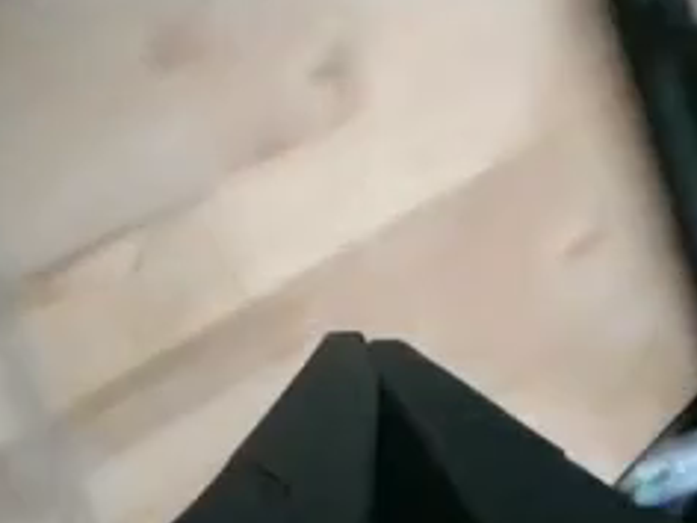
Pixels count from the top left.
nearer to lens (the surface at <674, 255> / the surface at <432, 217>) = surface at <432, 217>
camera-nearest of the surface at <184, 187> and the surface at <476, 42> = surface at <184, 187>
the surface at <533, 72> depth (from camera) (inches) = 20.2
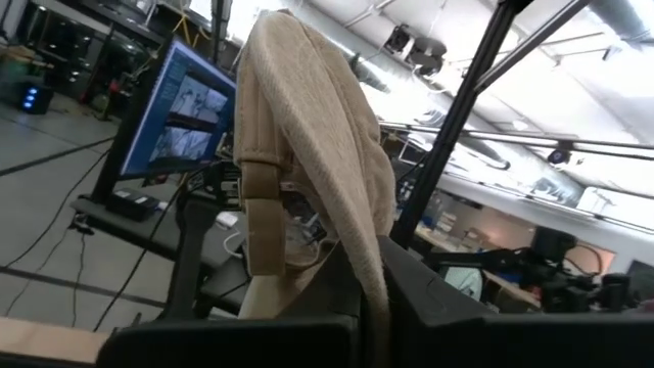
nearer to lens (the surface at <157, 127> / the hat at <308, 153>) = hat at <308, 153>
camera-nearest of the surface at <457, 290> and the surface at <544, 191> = surface at <457, 290>
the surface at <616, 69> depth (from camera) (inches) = 111.9
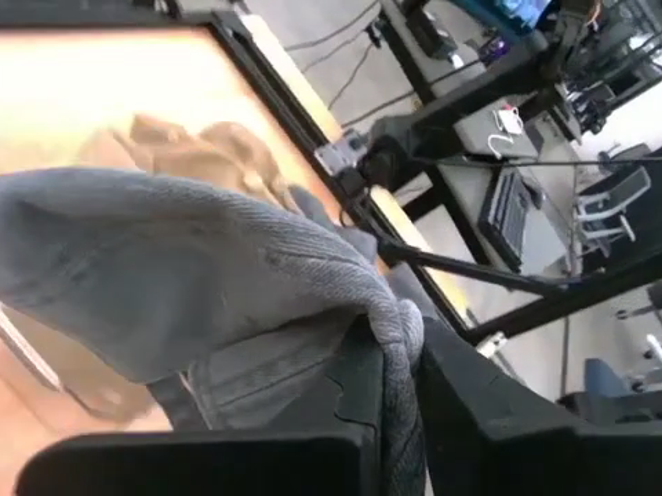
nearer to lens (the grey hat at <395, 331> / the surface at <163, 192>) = grey hat at <395, 331>
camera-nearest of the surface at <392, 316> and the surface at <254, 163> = surface at <392, 316>
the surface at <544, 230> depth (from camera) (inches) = 53.1
